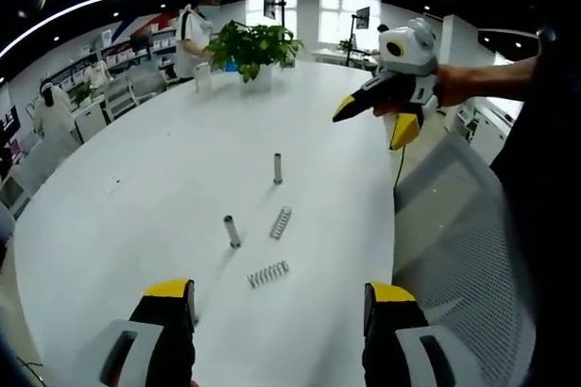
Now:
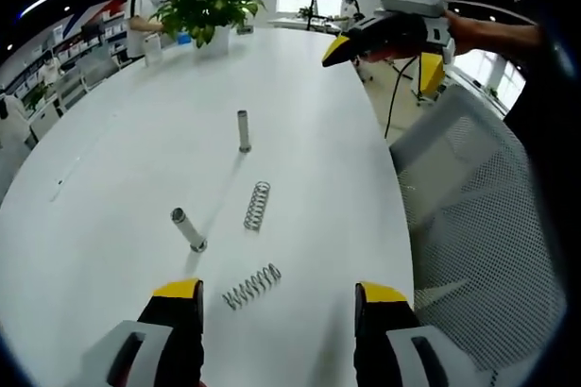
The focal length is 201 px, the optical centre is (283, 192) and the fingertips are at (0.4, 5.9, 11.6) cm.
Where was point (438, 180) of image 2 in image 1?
[431, 218]
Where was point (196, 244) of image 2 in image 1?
[234, 242]
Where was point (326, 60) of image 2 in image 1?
[336, 116]
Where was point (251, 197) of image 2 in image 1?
[277, 217]
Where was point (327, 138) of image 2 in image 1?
[342, 178]
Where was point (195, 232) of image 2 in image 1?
[236, 234]
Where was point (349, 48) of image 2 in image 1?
[355, 106]
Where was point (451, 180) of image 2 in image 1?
[442, 219]
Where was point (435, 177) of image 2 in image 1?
[428, 216]
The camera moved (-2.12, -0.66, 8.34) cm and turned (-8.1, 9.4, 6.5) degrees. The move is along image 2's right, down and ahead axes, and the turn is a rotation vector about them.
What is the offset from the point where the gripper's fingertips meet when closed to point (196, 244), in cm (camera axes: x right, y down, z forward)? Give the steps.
Match in image 1: (234, 242)
Lens distortion: too large to triangulate
Depth by eye ≈ 16.3 cm
Right of the camera ≈ -7.8 cm
Down from the camera ≈ 4.6 cm
From the fingertips = (right, down, depth) - fingertips = (-7.8, 4.6, 16.3) - (0.4, 5.9, 11.6) = (-8.2, -1.3, 4.7) cm
If I closed now, would that point be between the fingertips? no
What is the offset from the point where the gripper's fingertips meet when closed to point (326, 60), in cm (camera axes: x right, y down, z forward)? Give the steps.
Match in image 1: (336, 116)
Lens distortion: too large to triangulate
Depth by eye ≈ 18.3 cm
Right of the camera ≈ 4.8 cm
Down from the camera ≈ -14.6 cm
From the fingertips = (right, down, depth) - fingertips = (4.8, -14.6, 18.3) - (0.4, 5.9, 11.6) = (4.4, -20.5, 6.7) cm
If I closed now, would that point be between the fingertips? no
